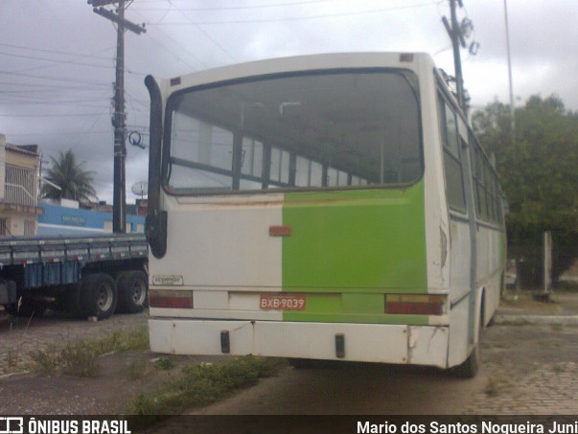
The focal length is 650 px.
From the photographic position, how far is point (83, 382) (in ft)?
22.5

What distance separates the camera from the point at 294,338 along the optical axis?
204 inches

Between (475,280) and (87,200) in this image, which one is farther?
(87,200)

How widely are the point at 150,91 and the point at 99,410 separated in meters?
3.00

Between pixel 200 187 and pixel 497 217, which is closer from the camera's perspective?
pixel 200 187

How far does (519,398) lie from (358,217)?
332 cm

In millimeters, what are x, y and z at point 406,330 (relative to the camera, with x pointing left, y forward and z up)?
(-892, 4877, -855)

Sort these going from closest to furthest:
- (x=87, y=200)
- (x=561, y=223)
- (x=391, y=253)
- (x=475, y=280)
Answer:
(x=391, y=253)
(x=475, y=280)
(x=87, y=200)
(x=561, y=223)

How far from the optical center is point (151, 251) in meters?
5.76

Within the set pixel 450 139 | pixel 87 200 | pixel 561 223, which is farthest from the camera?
pixel 561 223

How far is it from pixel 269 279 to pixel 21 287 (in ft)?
23.2

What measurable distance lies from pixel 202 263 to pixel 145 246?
366 inches

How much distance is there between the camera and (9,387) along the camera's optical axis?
21.3 ft

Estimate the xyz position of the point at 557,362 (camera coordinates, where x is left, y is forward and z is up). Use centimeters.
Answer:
(-374, 899, -203)

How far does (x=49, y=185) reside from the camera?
390 inches

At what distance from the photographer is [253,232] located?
541 cm

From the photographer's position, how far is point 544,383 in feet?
25.1

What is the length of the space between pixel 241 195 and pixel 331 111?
105cm

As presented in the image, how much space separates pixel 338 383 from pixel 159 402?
7.15ft

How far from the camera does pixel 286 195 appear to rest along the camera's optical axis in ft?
17.7

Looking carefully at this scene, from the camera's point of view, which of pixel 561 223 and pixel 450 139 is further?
pixel 561 223

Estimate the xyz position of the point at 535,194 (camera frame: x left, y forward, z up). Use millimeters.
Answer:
(-7452, 19475, 696)

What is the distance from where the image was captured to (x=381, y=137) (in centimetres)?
520
